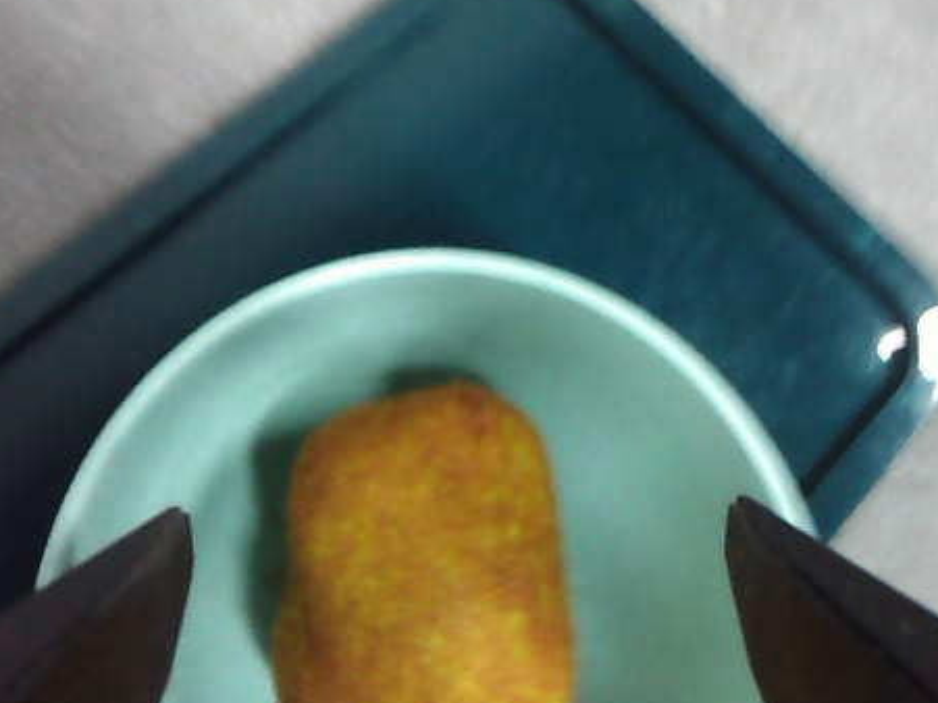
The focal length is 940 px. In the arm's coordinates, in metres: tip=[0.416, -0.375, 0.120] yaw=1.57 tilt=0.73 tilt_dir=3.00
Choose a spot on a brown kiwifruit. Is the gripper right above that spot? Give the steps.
Brown kiwifruit: pixel (429, 587)
Going straight down, the gripper lands at: (442, 560)
Offset right in the picture ≈ -0.002 m
Offset up in the picture ≈ -0.005 m
Picture right, in the arm's axes = (cos(yaw), sin(yaw)) = (cos(1.57), sin(1.57)) = (0.001, 1.000)
Picture up, in the arm's axes = (-sin(yaw), cos(yaw)) = (-1.000, 0.001)
Move = offset right × picture right + offset up × picture up = -0.002 × (0.001, 1.000) + (-0.005) × (-1.000, 0.001) = (0.005, -0.002) m
Goal = tip + move = (0.416, -0.375) + (0.005, -0.002) = (0.421, -0.377) m
Length of the move = √(0.005² + (-0.002)²) = 0.005 m
Lined up (within 0.02 m)? 0.005 < 0.02, so yes
